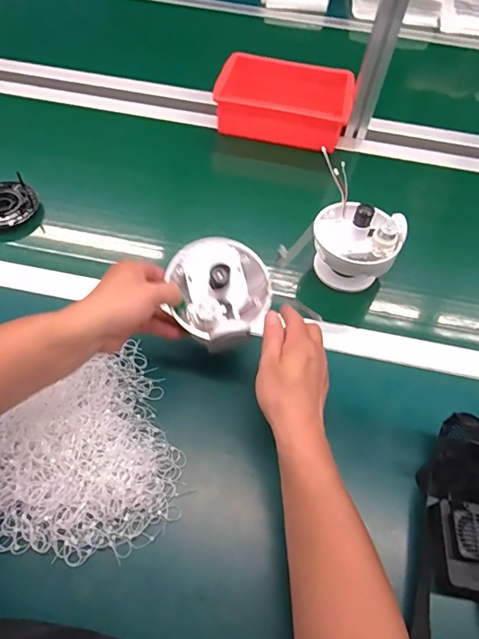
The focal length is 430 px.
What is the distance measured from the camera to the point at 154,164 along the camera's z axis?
37.01 inches

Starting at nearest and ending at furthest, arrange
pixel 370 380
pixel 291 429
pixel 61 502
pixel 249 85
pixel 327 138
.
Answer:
pixel 291 429 < pixel 61 502 < pixel 370 380 < pixel 327 138 < pixel 249 85

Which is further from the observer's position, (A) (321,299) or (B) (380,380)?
(A) (321,299)

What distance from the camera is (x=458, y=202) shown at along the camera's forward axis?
0.79 meters

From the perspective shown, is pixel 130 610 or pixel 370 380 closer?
pixel 130 610

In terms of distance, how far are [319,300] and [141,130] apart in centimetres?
56.0

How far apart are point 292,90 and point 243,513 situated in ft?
2.52

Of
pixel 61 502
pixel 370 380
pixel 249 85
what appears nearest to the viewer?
pixel 61 502

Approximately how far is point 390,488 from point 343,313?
0.28 m

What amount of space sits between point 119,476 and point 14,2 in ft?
4.76

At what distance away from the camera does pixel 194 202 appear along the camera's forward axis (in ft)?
3.08

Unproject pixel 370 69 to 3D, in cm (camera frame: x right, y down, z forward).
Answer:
(21.9, -41.8, 72.3)

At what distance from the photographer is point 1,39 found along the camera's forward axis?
1.32m

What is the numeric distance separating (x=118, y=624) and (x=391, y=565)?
265 millimetres

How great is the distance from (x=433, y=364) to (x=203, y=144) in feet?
2.06

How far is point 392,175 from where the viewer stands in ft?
2.74

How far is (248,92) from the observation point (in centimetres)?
85.7

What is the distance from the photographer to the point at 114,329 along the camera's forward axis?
0.41m

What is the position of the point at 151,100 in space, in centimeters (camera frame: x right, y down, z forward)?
(-18.7, -46.6, 92.1)

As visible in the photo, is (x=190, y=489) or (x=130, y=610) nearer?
(x=130, y=610)

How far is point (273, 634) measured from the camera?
15.46 inches

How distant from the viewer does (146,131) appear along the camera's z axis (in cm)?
92.4

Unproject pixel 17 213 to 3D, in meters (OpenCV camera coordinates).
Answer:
(-0.333, -0.159, 0.648)
